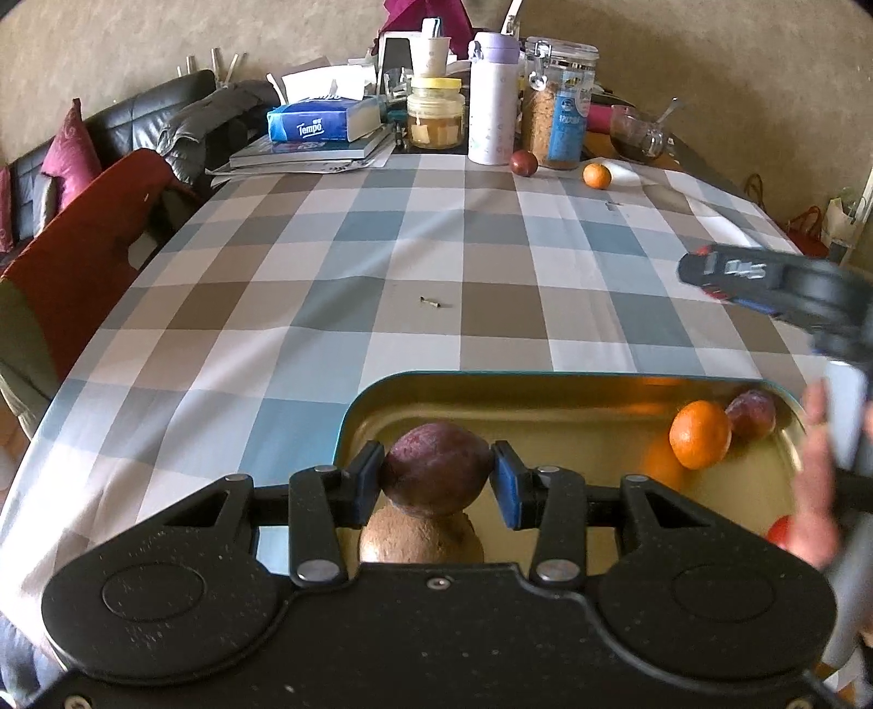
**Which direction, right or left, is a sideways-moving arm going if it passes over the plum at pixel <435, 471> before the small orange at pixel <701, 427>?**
right

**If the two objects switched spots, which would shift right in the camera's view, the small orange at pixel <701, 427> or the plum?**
the plum

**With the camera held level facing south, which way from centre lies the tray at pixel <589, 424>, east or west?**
west

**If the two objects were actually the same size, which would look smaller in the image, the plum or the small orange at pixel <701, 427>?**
the small orange

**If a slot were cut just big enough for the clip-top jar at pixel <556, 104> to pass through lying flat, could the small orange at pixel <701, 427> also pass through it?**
yes

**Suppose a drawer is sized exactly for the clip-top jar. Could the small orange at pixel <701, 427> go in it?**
yes

